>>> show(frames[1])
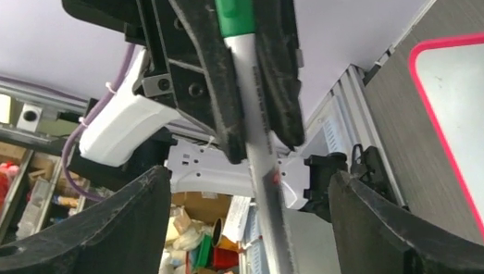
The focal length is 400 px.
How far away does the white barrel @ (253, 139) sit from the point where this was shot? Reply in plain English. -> It's roughly 12.8 centimeters from the lens.
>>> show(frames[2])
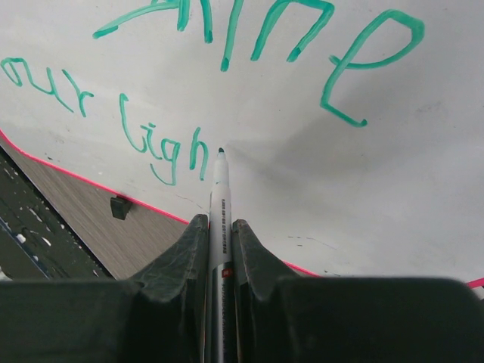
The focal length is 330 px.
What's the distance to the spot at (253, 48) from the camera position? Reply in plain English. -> Roughly 13.6 centimeters from the viewpoint.
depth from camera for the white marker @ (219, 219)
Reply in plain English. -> Approximately 13.6 centimeters.
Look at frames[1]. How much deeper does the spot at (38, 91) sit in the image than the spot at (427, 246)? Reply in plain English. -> By about 74.4 centimeters.
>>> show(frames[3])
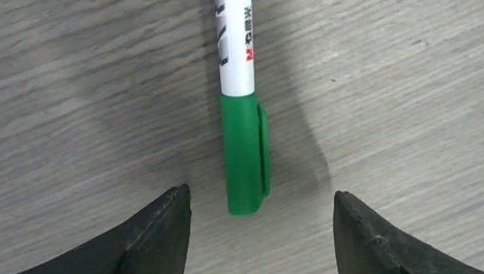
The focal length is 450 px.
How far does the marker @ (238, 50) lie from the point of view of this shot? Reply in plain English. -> It's about 12.7 centimeters away.
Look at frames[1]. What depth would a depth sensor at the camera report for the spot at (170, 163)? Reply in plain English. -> The camera is 53.7 centimeters from the spot at (170, 163).
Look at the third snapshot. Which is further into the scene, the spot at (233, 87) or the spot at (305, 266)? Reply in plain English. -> The spot at (305, 266) lies farther out.
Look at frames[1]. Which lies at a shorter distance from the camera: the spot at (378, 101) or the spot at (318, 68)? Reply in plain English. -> That would be the spot at (378, 101).
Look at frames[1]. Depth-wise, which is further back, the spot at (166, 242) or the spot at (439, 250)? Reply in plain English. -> The spot at (166, 242).
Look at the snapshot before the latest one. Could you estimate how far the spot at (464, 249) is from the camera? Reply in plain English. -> I'd say 19.8 centimeters.
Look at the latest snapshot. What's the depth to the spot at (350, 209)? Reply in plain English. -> Somewhere near 12.0 centimeters.
